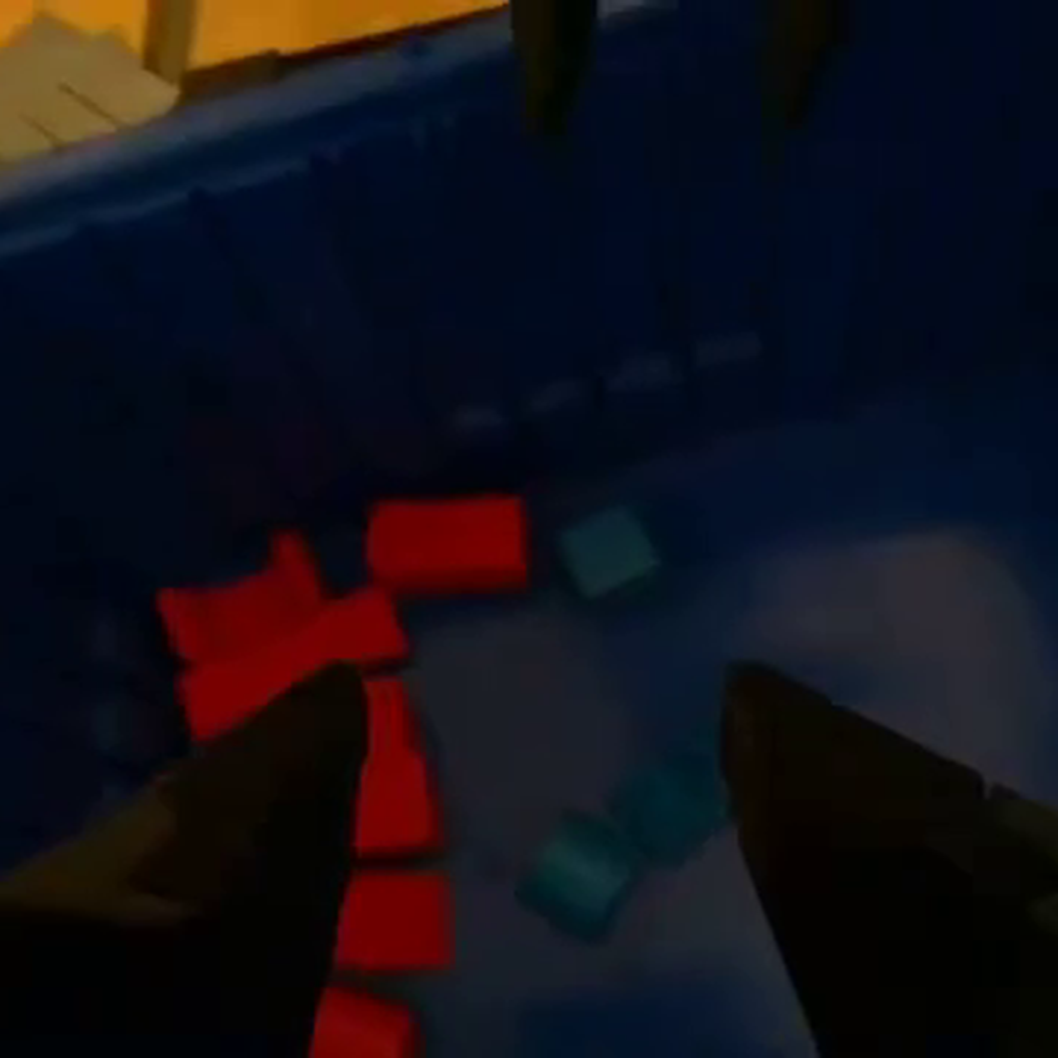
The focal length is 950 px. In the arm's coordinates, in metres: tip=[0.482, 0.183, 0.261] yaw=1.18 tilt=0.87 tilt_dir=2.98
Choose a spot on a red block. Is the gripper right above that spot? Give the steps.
Red block: at (445, 545)
Going straight down, the gripper lands at: (688, 928)
Error right in the picture ~ -0.070 m
Error up in the picture ~ 0.127 m
Picture right, in the arm's axes = (cos(yaw), sin(yaw)) = (cos(1.18), sin(1.18)) = (0.381, 0.925)
Picture up, in the arm's axes = (-sin(yaw), cos(yaw)) = (-0.925, 0.381)
Move = error right * picture right + error up * picture up = -0.070 * (0.381, 0.925) + 0.127 * (-0.925, 0.381) = (-0.144, -0.016) m
New position = tip + move = (0.482, 0.183) + (-0.144, -0.016) = (0.338, 0.167) m
Distance to move = sqrt((-0.144)**2 + (-0.016)**2) = 0.145 m
Lined up (within 0.02 m)? 0.145 >= 0.02, so no
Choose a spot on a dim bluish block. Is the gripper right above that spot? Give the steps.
Dim bluish block: at (577, 883)
Going straight down, the gripper lands at: (688, 928)
Error right in the picture ~ -0.035 m
Error up in the picture ~ 0.014 m
Picture right, in the arm's axes = (cos(yaw), sin(yaw)) = (cos(1.18), sin(1.18)) = (0.381, 0.925)
Picture up, in the arm's axes = (-sin(yaw), cos(yaw)) = (-0.925, 0.381)
Move = error right * picture right + error up * picture up = -0.035 * (0.381, 0.925) + 0.014 * (-0.925, 0.381) = (-0.026, -0.027) m
New position = tip + move = (0.482, 0.183) + (-0.026, -0.027) = (0.456, 0.156) m
Distance to move = sqrt((-0.026)**2 + (-0.027)**2) = 0.037 m
Lined up (within 0.02 m)? 0.037 >= 0.02, so no
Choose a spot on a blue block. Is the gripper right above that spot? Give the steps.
Blue block: at (668, 809)
Going straight down, the gripper lands at: (688, 928)
Error right in the picture ~ -0.003 m
Error up in the picture ~ 0.039 m
Picture right, in the arm's axes = (cos(yaw), sin(yaw)) = (cos(1.18), sin(1.18)) = (0.381, 0.925)
Picture up, in the arm's axes = (-sin(yaw), cos(yaw)) = (-0.925, 0.381)
Move = error right * picture right + error up * picture up = -0.003 * (0.381, 0.925) + 0.039 * (-0.925, 0.381) = (-0.037, 0.012) m
New position = tip + move = (0.482, 0.183) + (-0.037, 0.012) = (0.445, 0.195) m
Distance to move = sqrt((-0.037)**2 + 0.012**2) = 0.039 m
Lined up (within 0.02 m)? 0.039 >= 0.02, so no
